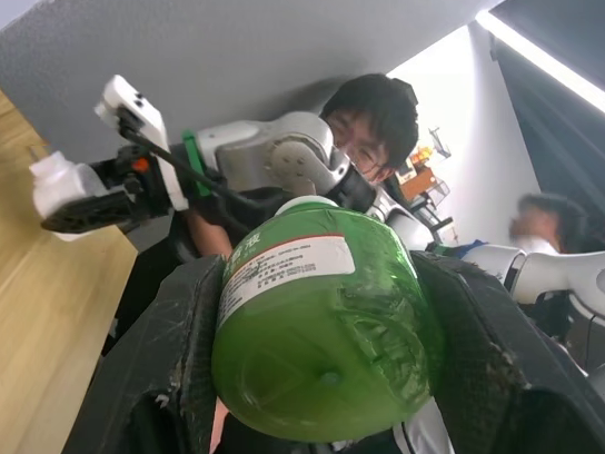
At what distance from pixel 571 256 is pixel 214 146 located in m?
0.300

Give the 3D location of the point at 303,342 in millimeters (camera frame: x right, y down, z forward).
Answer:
(0, 19, 71)

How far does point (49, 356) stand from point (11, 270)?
0.073 meters

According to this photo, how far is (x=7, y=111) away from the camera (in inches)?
17.41

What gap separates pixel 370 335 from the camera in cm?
7.1

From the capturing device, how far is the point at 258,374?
0.073 m

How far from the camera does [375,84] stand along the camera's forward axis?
0.837 meters

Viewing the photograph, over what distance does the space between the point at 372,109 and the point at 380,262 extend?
79.4 centimetres

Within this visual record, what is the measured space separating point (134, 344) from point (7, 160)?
16.66 inches

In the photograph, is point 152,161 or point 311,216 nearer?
point 311,216

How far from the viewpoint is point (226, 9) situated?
67.1 cm

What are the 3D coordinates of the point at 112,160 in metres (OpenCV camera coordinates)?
(-0.166, -0.058, 0.374)

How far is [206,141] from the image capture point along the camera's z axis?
350 millimetres

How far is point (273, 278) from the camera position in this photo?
74mm

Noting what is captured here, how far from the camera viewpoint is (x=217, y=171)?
13.99 inches

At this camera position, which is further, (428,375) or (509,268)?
(509,268)

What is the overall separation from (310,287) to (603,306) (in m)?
0.333

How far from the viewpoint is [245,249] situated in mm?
88

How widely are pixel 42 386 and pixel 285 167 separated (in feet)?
0.777

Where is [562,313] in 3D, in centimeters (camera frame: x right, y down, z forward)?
(20.0, 6.6, 34.4)

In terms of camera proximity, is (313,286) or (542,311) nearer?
(313,286)
